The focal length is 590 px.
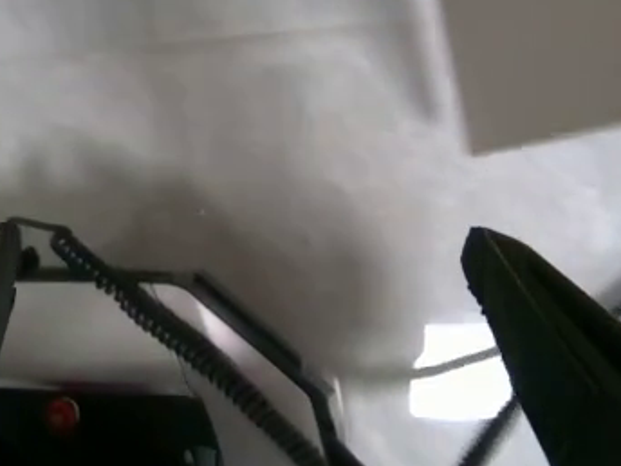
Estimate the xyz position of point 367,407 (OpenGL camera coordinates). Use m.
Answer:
(0.066, -0.211, -0.729)

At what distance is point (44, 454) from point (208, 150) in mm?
387

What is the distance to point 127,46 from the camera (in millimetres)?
699

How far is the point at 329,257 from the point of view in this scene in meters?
0.712

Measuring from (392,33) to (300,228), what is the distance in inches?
9.40

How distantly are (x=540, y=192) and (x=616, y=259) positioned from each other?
0.348ft

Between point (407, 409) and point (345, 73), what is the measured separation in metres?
0.400

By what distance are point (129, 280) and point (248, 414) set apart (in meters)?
0.138

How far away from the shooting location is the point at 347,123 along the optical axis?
2.288 ft

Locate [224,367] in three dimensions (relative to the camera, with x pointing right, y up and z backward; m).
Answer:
(-0.065, -0.103, -0.442)

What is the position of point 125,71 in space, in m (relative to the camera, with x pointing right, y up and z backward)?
(-0.225, 0.198, -0.700)

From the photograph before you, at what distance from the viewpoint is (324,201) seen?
0.706m

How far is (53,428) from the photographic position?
1.542 ft

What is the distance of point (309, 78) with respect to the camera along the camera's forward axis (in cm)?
69.6

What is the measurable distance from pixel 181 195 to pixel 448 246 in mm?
315

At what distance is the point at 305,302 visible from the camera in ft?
2.357

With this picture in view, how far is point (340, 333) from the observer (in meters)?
0.721

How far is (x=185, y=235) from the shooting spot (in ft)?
2.341
